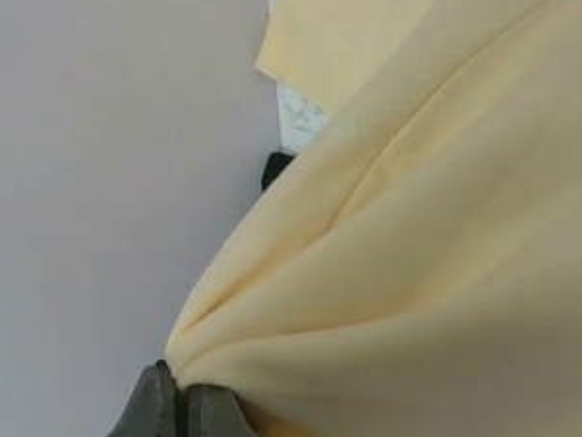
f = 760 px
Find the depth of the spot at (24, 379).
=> 47.2 cm
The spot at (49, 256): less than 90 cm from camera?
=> yes
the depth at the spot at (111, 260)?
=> 49.7 cm
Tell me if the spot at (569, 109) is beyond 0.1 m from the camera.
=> yes
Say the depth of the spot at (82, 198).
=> 47.6 cm
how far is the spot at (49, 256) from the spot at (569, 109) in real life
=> 36.4 cm
